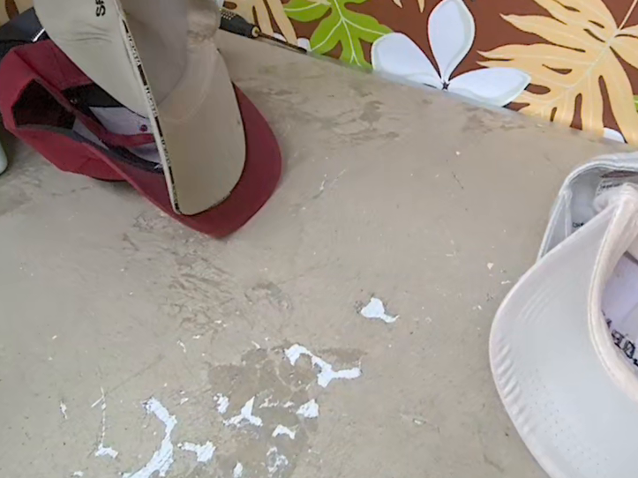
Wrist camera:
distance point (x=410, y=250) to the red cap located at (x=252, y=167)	18.0 centimetres
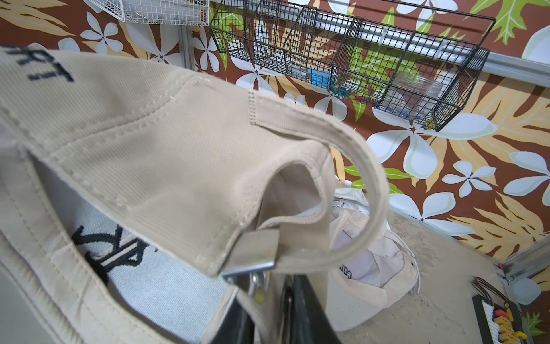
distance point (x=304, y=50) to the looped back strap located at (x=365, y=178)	57.3 centimetres
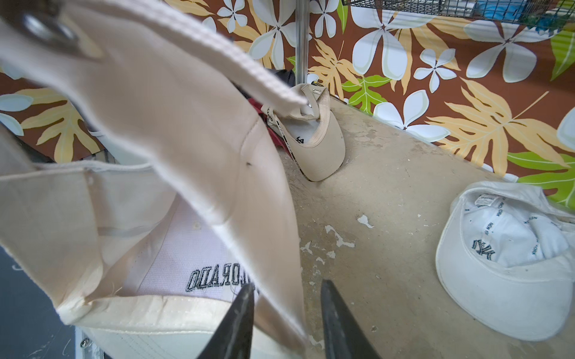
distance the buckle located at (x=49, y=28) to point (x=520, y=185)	58.0 centimetres
